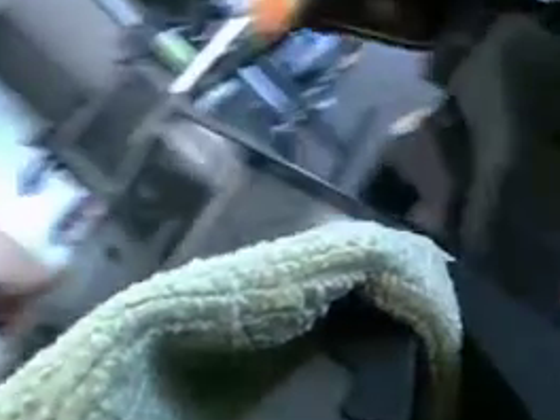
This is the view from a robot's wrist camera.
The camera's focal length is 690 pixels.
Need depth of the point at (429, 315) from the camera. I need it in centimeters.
Maybe 7.9 cm.
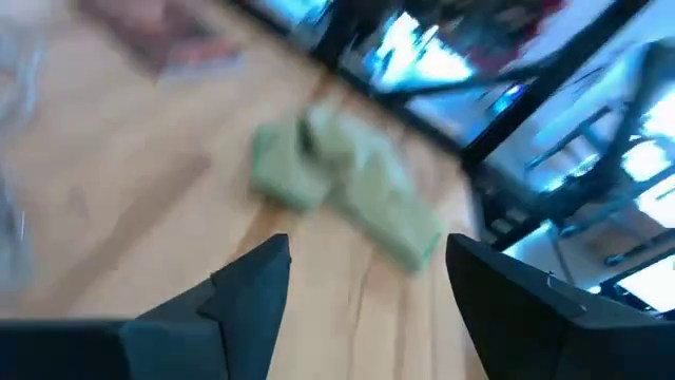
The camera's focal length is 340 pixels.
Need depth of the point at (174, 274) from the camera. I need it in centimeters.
Maybe 28.4 cm.
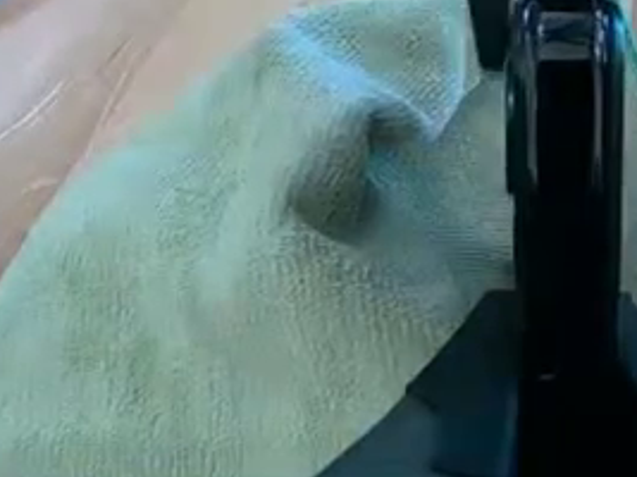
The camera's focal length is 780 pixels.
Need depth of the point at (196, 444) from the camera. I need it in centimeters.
Maybe 18.4 cm.
